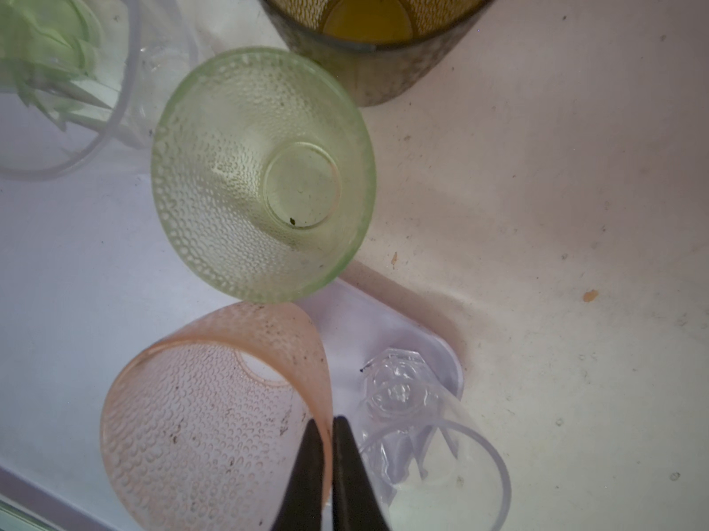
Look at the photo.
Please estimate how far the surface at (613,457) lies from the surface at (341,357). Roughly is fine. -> about 0.18m
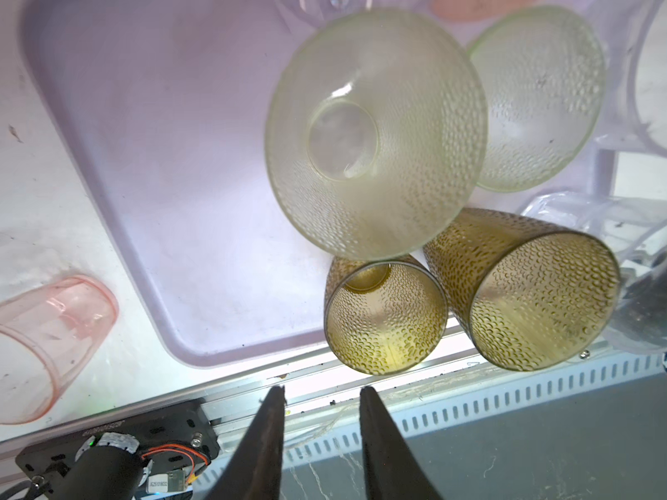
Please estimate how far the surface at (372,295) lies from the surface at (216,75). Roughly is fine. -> about 0.19m
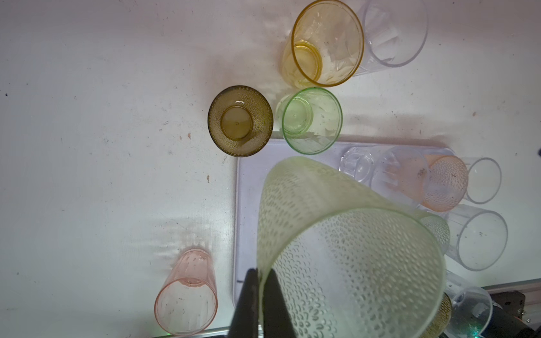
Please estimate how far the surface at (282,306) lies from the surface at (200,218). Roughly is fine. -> about 0.27m
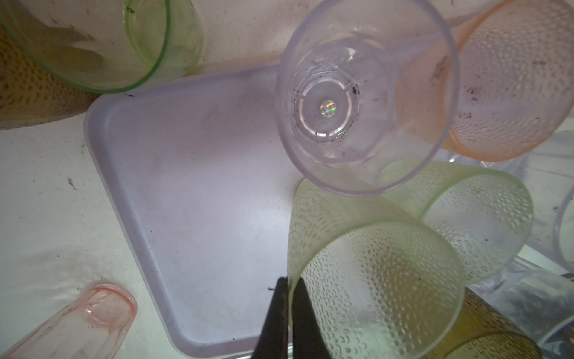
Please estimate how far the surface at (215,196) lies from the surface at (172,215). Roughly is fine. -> about 0.05m
